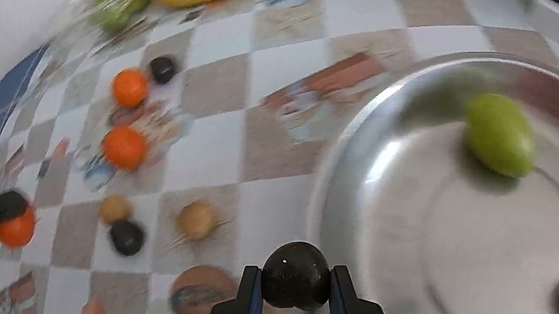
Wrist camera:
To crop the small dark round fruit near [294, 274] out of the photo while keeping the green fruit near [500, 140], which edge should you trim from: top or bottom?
Bottom.
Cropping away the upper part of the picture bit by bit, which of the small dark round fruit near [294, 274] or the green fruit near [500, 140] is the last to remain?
The small dark round fruit.
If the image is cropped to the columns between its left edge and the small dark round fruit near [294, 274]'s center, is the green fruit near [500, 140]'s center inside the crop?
No.
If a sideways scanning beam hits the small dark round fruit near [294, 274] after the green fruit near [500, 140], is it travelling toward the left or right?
Left.
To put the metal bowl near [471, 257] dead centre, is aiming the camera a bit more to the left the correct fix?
No.
